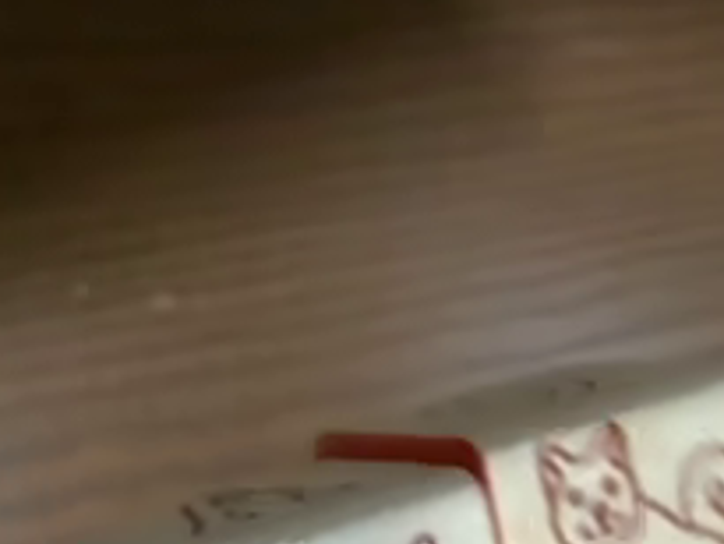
1. Check if pixel [319, 333] is closer to camera than pixel [301, 506]. Return JSON.
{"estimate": false}
2. Check if pixel [19, 294] is closer to camera than pixel [376, 171]. Return JSON.
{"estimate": true}
3. Now find how far pixel [185, 383] is from pixel [19, 294]. (in millimeters) Return JSON.
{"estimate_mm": 33}
4. Depth of pixel [114, 524] from the viewer (millimeters)? Return JSON.
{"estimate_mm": 165}
5. Any idea how far pixel [301, 506] is from pixel [319, 333] (millimeters)? Return JSON.
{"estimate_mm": 89}
6. How far does the camera sit from pixel [386, 220] (millimeters)? Return JSON.
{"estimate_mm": 182}
7. In the actual world, pixel [386, 220] is how far from pixel [376, 171] (millimeters)? Return JSON.
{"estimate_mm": 9}
8. Compute the depth of pixel [185, 383] in camera coordinates. (in millimeters) Return JSON.
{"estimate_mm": 164}
